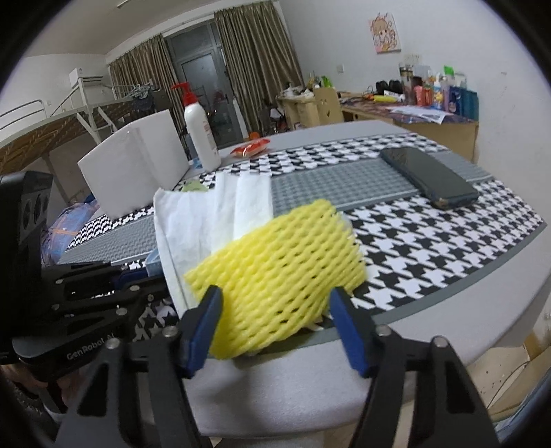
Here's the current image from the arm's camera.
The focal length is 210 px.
Operator: What's the camera's distance to the spot at pixel [173, 151]? Tell me briefly.
Robot: Depth: 398 mm.
Operator: Could you estimate how far the spot at pixel [173, 202] is from the camera? Tell me briefly.
Robot: About 157 mm.
Operator: From where this photo was taken, how far away is the spot at pixel [237, 161]? Answer in a sentence.
Robot: I'd say 410 mm.
Operator: What depth would a depth sensor at the camera report for the spot at pixel [362, 346]? Answer in a sentence.
Robot: The spot at pixel [362, 346] sits about 67 mm away.
Operator: is the spot at pixel [399, 158] nearer to camera compared to the spot at pixel [329, 410]
Robot: no
Operator: Is the spot at pixel [269, 303] nearer than 80 mm to the camera or not?
Robot: no
